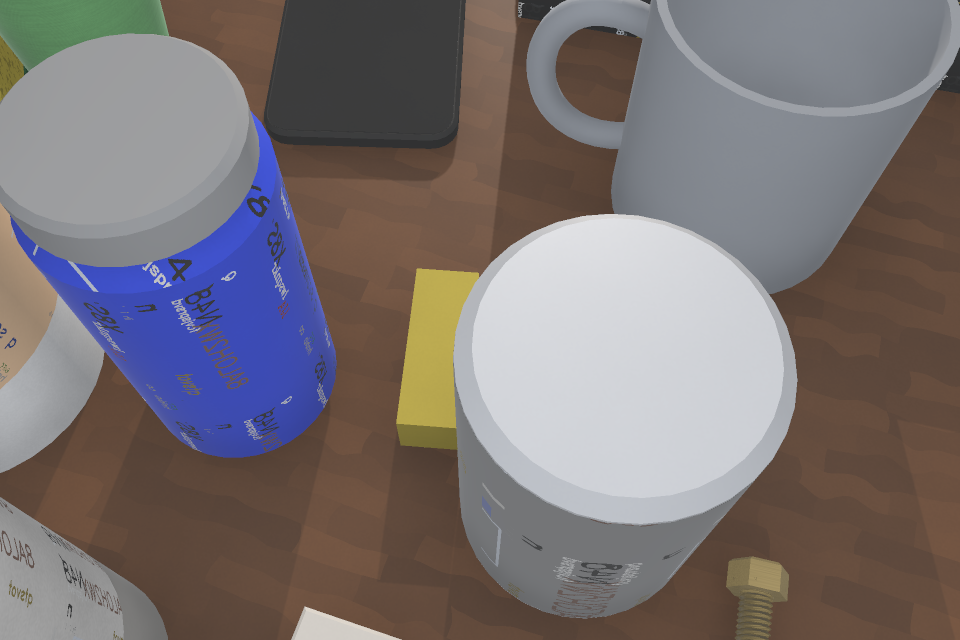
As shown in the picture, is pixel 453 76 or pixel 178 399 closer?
pixel 178 399

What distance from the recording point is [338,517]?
0.29 meters

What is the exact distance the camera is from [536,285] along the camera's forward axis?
200mm

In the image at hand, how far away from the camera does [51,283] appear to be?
0.682ft

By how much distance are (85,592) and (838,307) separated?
25.6cm

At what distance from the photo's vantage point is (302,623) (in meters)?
0.25

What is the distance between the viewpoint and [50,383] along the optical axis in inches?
11.13

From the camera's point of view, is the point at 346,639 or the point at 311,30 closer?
the point at 346,639

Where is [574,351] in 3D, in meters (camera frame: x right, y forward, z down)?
(0.020, 0.192, 0.007)

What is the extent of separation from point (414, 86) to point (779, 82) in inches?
5.51

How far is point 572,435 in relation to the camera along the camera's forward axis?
0.18m

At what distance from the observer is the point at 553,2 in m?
0.38

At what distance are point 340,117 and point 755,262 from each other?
0.17 m

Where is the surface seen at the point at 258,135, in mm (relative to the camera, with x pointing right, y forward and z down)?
(-52, 215, -44)

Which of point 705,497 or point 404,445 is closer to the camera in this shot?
point 705,497

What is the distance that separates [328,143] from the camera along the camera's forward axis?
35.4 centimetres

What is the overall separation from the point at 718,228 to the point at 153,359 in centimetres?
17.6
